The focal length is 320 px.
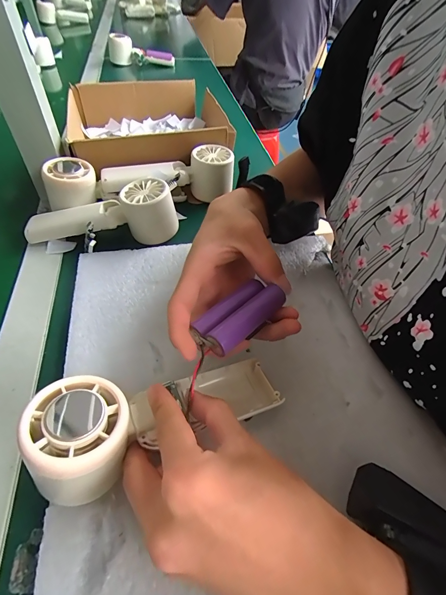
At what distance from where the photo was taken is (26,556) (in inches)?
7.45

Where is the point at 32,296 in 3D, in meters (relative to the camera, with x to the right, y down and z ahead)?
(-0.186, -0.001, 0.311)

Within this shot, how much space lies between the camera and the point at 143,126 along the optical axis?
1.749ft

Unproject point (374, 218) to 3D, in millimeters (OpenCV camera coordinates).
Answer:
(117, -61, 247)

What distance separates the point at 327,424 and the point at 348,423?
0.02 meters

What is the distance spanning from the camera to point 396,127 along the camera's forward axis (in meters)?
0.23

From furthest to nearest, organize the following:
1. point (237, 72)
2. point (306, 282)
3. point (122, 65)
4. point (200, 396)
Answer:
point (237, 72) > point (122, 65) > point (306, 282) > point (200, 396)

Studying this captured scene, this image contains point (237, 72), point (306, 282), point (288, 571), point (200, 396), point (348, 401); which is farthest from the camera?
point (237, 72)

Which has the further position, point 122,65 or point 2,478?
point 122,65

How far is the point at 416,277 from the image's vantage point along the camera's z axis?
23.0 centimetres

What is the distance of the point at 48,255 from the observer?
1.157 feet

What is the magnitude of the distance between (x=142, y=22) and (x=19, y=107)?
4.429 ft

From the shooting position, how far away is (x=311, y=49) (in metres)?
1.13

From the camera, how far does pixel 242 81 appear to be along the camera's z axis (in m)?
1.18

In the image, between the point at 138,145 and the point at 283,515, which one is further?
the point at 138,145

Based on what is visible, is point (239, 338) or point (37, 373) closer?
point (239, 338)

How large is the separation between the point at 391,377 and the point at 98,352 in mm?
239

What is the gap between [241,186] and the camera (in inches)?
12.80

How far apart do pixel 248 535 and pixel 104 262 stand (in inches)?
11.02

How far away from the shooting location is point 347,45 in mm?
251

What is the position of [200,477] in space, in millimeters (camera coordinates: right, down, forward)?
(-10, 80, 142)

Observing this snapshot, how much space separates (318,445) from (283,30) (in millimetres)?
1289

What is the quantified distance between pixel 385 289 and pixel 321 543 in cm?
17.8
